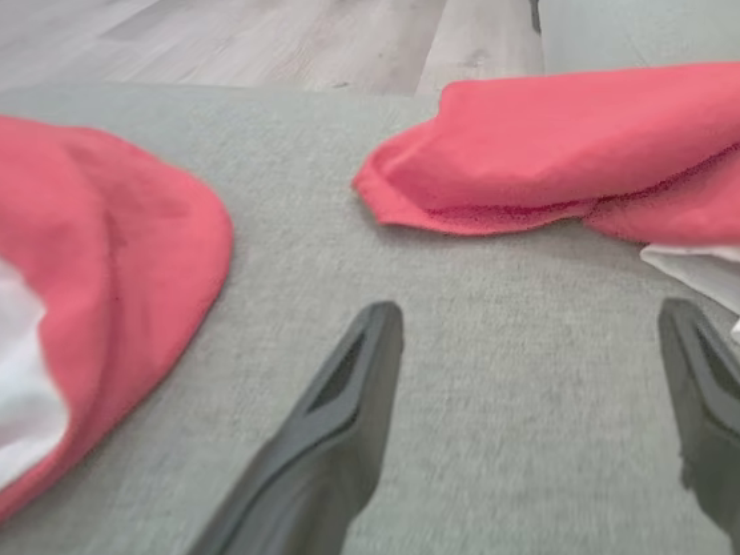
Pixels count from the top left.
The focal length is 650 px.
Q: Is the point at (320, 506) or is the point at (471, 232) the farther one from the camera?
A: the point at (471, 232)
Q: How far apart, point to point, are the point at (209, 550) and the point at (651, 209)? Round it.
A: 18cm
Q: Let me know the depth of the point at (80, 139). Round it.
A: 23cm
